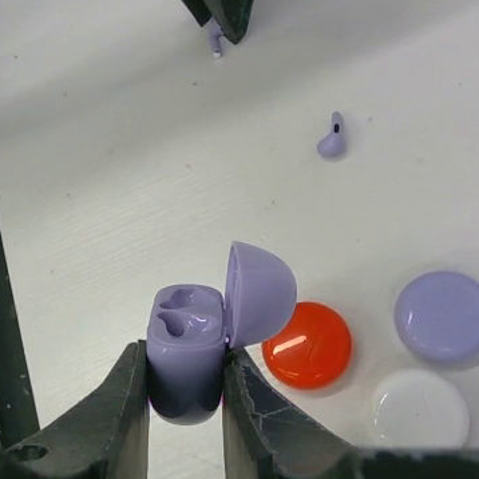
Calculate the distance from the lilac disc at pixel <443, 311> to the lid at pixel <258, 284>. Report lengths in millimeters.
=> 180 millimeters
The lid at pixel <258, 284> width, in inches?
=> 0.7 inches
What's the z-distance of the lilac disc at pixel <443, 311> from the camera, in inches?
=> 10.5 inches
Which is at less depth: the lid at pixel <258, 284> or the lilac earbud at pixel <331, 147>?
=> the lid
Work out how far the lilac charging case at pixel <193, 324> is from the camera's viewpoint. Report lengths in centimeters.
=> 13.5 centimeters
